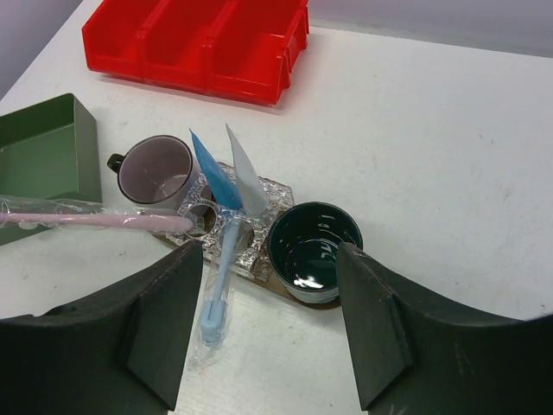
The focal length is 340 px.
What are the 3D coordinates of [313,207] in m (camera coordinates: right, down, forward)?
(0.038, 0.001, 0.334)

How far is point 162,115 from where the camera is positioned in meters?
0.566

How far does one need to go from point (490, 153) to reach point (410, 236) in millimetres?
165

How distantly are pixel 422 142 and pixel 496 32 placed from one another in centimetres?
24.9

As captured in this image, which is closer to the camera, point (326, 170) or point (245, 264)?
point (245, 264)

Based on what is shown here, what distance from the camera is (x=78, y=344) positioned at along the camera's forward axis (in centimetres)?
5.6

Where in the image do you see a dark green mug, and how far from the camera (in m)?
[313, 246], 0.393 m

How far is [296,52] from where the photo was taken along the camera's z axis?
0.547m

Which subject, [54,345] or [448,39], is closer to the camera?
[54,345]

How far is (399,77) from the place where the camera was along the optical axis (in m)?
0.528

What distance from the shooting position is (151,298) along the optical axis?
8.8cm

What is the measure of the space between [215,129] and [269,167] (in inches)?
4.57

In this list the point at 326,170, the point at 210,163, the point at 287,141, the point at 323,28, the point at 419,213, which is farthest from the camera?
the point at 323,28

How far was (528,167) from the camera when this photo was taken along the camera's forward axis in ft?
1.427

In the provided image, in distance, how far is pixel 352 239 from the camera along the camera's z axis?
33.4 centimetres

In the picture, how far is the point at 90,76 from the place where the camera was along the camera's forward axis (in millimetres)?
636

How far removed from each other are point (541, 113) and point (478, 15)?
0.187m

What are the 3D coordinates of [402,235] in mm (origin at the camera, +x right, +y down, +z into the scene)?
(158, 36, 421)
